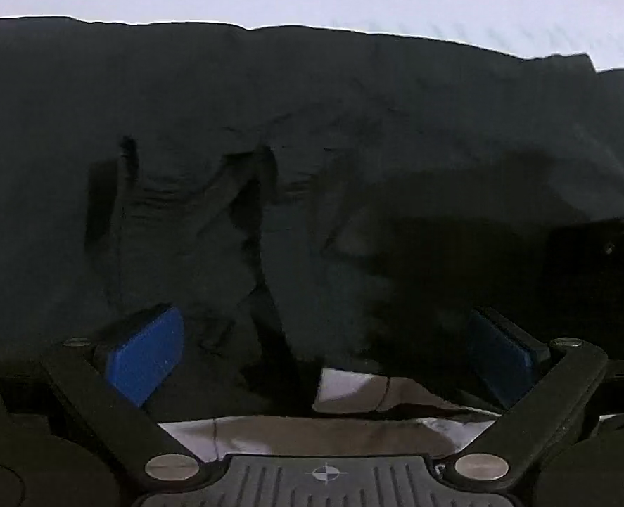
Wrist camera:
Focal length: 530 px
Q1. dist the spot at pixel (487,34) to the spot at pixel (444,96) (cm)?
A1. The estimated distance from the spot at pixel (444,96) to the spot at pixel (487,34) is 9cm.

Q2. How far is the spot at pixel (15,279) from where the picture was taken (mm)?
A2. Looking through the camera, the spot at pixel (15,279) is about 153mm away.

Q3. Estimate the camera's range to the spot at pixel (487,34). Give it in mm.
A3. Looking through the camera, the spot at pixel (487,34) is about 275mm away.

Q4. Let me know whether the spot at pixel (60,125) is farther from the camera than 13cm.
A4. Yep.

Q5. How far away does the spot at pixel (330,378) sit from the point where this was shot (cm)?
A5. In this image, the depth of the spot at pixel (330,378) is roughly 14cm.

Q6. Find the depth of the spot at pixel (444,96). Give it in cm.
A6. The camera is separated from the spot at pixel (444,96) by 22cm.

